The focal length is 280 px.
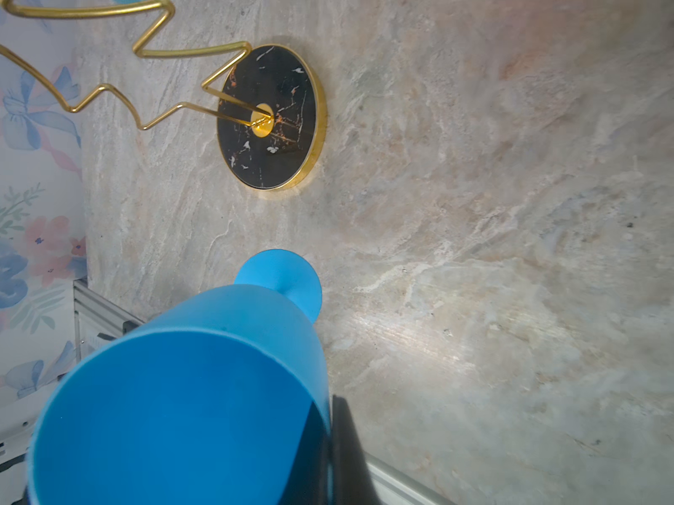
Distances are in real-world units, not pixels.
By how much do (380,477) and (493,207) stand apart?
1.094ft

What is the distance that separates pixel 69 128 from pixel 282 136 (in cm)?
56.2

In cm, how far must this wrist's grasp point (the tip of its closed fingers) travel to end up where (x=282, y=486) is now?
3.8

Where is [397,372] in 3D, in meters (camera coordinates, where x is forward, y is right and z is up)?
(0.331, 0.069, -0.131)

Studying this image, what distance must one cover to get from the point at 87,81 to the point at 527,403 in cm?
81.4

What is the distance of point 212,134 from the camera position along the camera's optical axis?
0.401m

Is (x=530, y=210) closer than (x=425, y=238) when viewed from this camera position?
Yes

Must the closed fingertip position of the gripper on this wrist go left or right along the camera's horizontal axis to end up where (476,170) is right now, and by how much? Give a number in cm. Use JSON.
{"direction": "right", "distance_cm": 13.4}

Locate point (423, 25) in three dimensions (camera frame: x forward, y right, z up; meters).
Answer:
(0.271, 0.082, 0.202)

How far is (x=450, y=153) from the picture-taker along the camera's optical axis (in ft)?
0.909

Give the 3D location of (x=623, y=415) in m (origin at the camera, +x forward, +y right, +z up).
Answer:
(0.249, 0.244, -0.131)

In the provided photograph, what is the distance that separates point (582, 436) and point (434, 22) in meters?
0.381

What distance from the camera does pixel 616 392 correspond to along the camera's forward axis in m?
0.249

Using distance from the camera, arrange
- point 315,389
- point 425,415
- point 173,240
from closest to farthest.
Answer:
point 315,389, point 425,415, point 173,240

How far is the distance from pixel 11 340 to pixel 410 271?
0.820 metres

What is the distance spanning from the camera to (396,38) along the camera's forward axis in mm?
282

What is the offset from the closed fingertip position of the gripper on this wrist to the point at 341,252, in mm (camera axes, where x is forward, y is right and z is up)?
(247, 7, 50)

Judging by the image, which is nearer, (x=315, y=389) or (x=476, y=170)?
(x=315, y=389)

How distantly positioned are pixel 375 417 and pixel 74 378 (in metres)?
0.338

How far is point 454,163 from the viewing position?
0.277 meters

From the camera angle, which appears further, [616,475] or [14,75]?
[14,75]

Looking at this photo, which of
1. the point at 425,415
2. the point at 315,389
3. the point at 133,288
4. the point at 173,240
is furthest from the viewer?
the point at 133,288

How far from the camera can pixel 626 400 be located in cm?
24.7

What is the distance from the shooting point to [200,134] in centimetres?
41.0

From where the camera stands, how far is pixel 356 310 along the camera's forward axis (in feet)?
1.126

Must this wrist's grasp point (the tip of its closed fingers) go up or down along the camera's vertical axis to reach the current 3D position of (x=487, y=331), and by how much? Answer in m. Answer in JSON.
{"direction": "down", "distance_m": 0.024}

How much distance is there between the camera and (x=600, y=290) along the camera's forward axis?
24.4 cm
